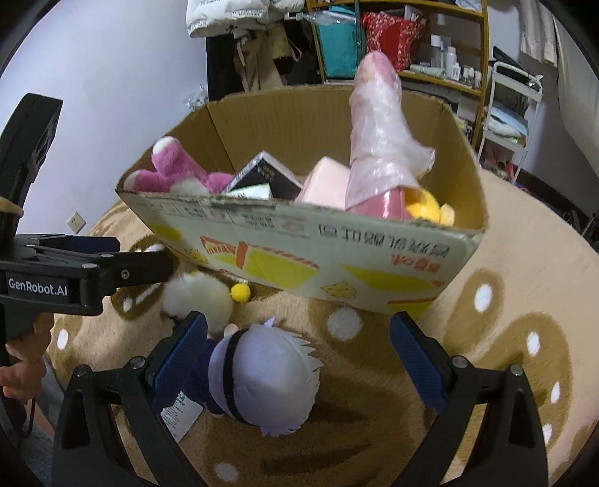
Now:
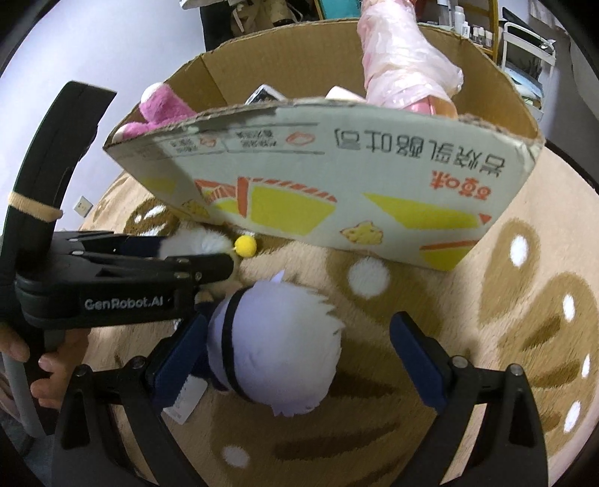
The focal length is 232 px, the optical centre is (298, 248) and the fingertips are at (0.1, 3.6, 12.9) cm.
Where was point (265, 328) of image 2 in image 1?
[259, 363]
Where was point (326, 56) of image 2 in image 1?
[320, 121]
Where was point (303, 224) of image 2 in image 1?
[291, 280]
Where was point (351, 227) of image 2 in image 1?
[330, 285]
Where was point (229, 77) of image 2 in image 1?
[231, 128]
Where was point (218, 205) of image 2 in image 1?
[218, 257]
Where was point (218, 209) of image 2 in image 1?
[217, 259]
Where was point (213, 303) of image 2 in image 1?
[214, 340]
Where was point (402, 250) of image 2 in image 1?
[372, 303]
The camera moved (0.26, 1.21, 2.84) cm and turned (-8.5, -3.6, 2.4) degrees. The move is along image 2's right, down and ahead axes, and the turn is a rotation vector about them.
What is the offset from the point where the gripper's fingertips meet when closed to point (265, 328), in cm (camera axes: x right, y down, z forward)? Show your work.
Match in image 1: (259, 363)
Lens distortion: too large to triangulate
Estimated depth ≈ 9.7 cm
Right of the camera = (x − centre x) × depth / focal length = (265 − 298) × 9.7 / 232 = -1.4 cm
Down from the camera = (y − centre y) × depth / focal length = (328 − 248) × 9.7 / 232 = 3.3 cm
From the fingertips = (right, down, depth) − fingertips = (-1.4, 3.3, 9.7) − (0.1, 3.6, 12.9) = (-1.5, -0.3, -3.2) cm
Between the fingers? maybe
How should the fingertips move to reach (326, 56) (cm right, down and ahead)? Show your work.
Match in image 1: (320, 121)
Lens distortion: too large to triangulate
Estimated depth ≈ 14.3 cm
Right of the camera ≈ 2.4 cm
Down from the camera ≈ -16.1 cm
From the fingertips = (right, down, depth) − fingertips = (2.4, -16.1, 14.3) − (0.1, 3.6, 12.9) = (2.3, -19.7, 1.4) cm
Between the fingers? no
